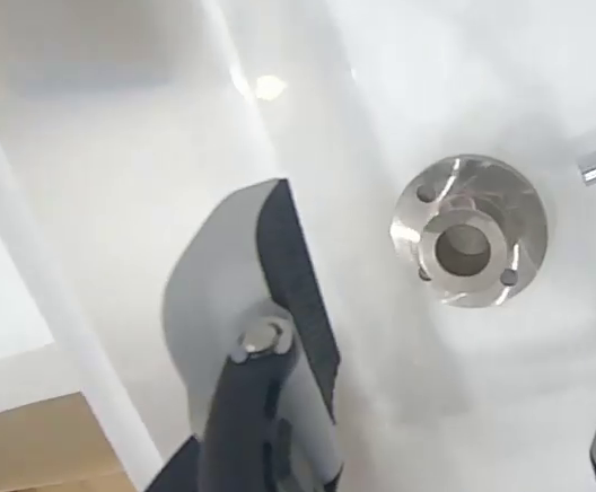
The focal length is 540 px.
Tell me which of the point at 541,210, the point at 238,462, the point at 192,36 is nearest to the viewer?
the point at 238,462

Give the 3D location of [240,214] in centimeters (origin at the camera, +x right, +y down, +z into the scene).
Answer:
(-1.1, -0.6, 11.5)

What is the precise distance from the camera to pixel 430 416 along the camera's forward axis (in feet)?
0.722

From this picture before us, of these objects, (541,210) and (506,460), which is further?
(506,460)

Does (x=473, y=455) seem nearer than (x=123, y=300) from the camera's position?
No

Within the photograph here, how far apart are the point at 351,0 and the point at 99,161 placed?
0.314ft

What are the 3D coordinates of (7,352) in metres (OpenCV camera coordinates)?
(-0.138, 0.051, 0.299)

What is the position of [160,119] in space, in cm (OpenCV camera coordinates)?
(-4.1, -3.9, 17.8)

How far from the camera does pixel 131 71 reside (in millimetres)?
172

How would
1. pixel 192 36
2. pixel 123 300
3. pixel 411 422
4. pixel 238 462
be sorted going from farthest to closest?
pixel 411 422 > pixel 192 36 > pixel 123 300 > pixel 238 462

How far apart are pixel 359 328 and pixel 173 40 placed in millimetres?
126

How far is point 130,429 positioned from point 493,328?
0.128 metres

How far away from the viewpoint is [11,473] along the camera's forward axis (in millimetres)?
227

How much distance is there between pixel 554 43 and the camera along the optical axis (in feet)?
0.529

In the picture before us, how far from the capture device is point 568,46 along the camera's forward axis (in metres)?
0.160

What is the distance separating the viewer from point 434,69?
7.04 inches

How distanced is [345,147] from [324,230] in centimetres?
3.4

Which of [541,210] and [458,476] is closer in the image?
[541,210]

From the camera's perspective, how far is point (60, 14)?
155 mm

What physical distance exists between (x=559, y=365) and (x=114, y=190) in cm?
16.3

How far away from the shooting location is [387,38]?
0.597 ft

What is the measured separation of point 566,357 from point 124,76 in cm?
17.8

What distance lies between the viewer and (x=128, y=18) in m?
0.177
